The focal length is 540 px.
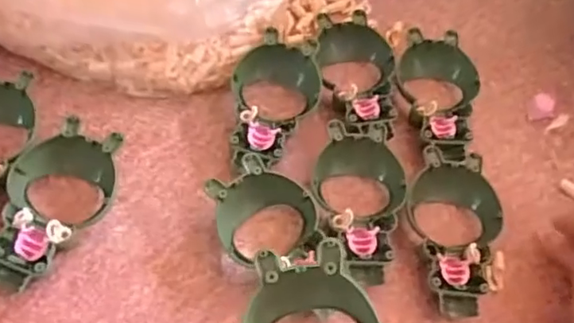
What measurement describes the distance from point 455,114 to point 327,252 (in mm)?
192

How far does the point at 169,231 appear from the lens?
0.328 m

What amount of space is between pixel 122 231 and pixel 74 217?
0.097ft

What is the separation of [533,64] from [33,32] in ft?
1.250

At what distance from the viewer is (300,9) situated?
0.424 metres

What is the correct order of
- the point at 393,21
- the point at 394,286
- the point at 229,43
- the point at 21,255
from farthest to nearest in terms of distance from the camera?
the point at 393,21 → the point at 229,43 → the point at 394,286 → the point at 21,255

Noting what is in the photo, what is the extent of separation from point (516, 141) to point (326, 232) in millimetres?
173

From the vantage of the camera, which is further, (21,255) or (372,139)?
(372,139)

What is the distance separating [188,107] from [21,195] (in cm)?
11.8

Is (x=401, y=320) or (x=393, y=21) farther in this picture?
(x=393, y=21)

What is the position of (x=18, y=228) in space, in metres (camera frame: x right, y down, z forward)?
(-0.151, 0.038, 0.302)

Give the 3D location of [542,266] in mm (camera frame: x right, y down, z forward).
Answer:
(165, 67, 346)

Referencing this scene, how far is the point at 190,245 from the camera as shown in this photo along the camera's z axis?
0.327 m

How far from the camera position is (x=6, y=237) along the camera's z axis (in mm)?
297

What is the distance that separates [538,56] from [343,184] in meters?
0.222

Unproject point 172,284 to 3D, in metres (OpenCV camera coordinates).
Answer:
(-0.066, 0.071, 0.313)

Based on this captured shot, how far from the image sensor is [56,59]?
1.181 ft

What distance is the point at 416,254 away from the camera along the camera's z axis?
0.340 m

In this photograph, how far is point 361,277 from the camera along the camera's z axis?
315mm

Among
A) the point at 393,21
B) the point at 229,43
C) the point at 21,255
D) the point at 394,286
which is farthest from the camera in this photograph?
the point at 393,21

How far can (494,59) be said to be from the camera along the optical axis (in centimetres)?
43.3

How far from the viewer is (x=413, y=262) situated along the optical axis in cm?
33.9
